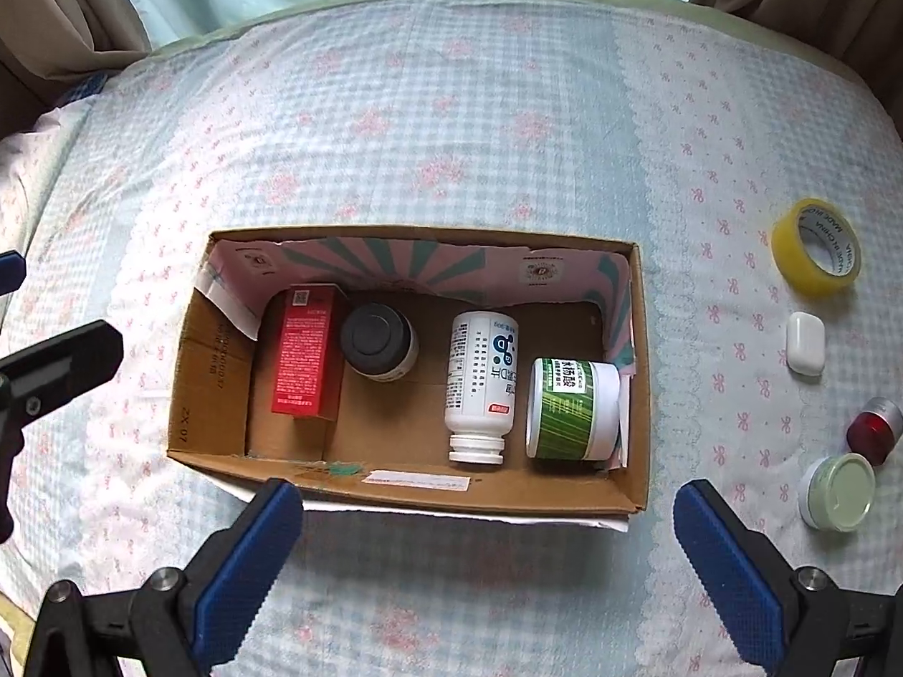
### Is the dark-lidded jar near (378, 342) wider than 1.9 inches in width? True or false?
True

### From the camera's view, to reach the white earbud case near (807, 342), which way must the dark-lidded jar near (378, 342) travel horizontally?
right

### In the camera's frame, what displacement brings the yellow tape roll near (817, 247) to where the red carton near (305, 352) is? Give left/right, up/down and forward/back. (Unit: inches) Count left and down and forward as positive.
[+19.2, +4.5, -1.7]

### The open cardboard box near (407, 490) is the target. Which way does the pale green jar near (836, 490) have to move in the image to reach it, right or left?
left

### To bring the dark-lidded jar near (378, 342) over to the open cardboard box near (407, 490), does the robot need to move it down or up in the image?
down

